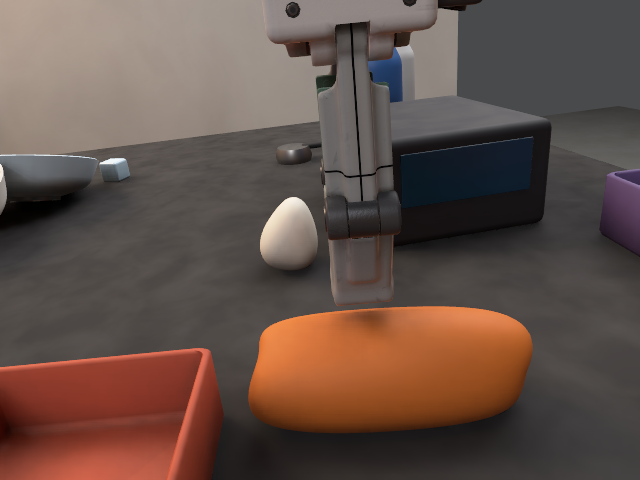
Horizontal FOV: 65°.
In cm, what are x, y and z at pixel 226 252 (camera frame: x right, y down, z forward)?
(-8.1, 1.1, 43.6)

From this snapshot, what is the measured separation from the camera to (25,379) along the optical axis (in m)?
0.236

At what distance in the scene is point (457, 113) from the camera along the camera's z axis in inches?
17.69

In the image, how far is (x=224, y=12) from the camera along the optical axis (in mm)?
1553

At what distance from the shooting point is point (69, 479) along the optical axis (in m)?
0.217

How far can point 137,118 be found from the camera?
1.616m

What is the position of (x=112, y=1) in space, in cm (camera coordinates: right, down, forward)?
(-61.2, -70.3, 148.3)

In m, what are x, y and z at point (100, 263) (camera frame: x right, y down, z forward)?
(-0.191, 0.021, 0.439)

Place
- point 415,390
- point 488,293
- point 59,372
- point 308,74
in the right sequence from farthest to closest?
point 308,74 > point 488,293 > point 59,372 > point 415,390

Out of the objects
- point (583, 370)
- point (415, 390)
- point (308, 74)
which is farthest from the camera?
point (308, 74)

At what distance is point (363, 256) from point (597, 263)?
248 millimetres

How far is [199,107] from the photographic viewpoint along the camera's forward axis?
1.641m

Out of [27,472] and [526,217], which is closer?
[27,472]

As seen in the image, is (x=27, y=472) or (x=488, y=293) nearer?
(x=27, y=472)

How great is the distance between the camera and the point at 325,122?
170 mm

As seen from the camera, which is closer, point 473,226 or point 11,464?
point 11,464

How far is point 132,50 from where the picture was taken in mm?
1541

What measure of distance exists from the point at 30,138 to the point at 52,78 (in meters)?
0.203

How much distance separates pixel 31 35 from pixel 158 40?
1.170ft

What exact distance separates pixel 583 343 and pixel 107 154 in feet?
2.666

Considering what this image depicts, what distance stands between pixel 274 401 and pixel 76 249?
338mm

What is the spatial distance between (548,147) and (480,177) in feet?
0.203

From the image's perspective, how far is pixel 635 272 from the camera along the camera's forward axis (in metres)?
0.343
